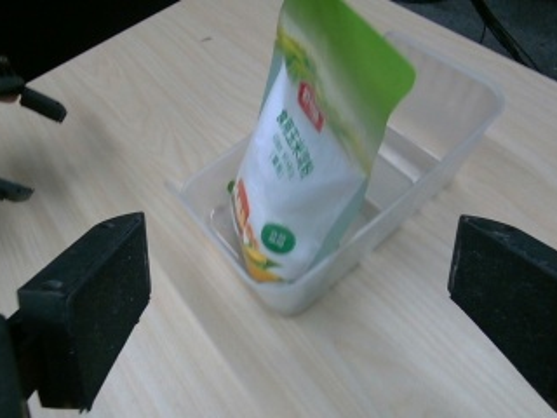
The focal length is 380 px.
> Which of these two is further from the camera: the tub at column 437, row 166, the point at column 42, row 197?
point at column 42, row 197
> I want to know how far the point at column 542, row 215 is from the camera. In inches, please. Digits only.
12.9
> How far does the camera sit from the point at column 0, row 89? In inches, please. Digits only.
13.0
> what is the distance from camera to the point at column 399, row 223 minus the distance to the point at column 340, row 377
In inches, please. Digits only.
1.9
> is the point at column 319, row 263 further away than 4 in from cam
yes
